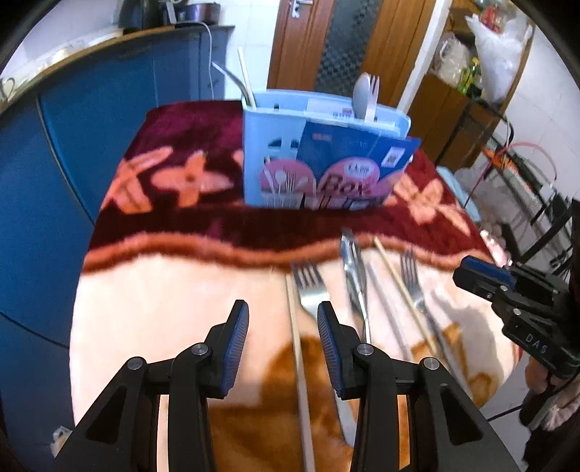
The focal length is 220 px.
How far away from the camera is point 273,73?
3.549 ft

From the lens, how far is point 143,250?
18.3 cm

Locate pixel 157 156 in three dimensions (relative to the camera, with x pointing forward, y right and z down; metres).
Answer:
(0.257, -0.178, -0.128)

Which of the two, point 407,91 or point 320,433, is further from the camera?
point 407,91

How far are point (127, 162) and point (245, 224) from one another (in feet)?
0.700

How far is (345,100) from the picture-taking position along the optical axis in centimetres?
19.9

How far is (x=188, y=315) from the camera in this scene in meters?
0.160

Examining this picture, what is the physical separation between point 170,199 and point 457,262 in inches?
14.93

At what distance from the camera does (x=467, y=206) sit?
1.421ft

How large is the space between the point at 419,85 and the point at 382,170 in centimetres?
135.2

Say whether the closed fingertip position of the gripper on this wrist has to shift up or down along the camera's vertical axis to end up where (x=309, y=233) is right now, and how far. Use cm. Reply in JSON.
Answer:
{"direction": "up", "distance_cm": 4.9}

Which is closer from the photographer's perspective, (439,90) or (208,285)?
(208,285)

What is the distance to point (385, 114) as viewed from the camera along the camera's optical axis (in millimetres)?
216

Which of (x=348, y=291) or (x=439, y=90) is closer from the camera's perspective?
(x=348, y=291)

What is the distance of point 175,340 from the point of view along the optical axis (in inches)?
5.80

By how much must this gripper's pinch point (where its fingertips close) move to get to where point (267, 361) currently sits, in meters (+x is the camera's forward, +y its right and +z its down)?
(0.022, -0.013, 0.049)

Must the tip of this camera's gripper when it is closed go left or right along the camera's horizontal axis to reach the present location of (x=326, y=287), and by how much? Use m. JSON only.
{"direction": "right", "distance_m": 0.035}

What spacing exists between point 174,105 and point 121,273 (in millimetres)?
390

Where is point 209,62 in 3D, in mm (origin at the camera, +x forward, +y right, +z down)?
(841, -405, -992)

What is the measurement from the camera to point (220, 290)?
176 millimetres

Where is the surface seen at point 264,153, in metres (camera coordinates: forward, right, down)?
(0.181, -0.018, -0.082)

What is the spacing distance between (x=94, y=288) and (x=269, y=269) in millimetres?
174

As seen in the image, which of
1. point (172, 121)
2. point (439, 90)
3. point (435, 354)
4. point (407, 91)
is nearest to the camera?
point (435, 354)

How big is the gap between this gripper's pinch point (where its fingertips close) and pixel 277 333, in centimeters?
4.7

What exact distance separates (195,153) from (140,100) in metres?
0.576

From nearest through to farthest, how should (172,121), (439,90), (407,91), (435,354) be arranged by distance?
1. (435,354)
2. (172,121)
3. (439,90)
4. (407,91)

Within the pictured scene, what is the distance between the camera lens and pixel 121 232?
0.620 feet
